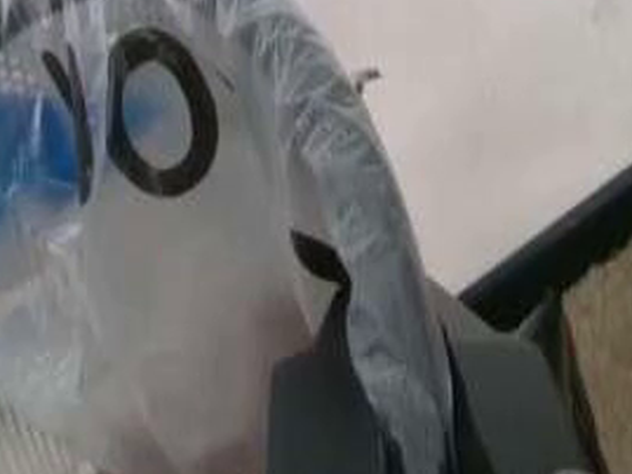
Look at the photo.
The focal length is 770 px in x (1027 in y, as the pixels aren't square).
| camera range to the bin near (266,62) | 12.4 cm |
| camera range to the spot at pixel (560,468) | 9.1 cm |
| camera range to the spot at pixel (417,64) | 47.5 cm |
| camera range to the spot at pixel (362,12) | 45.3 cm |
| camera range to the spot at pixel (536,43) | 48.9 cm |
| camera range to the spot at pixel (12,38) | 17.2 cm |
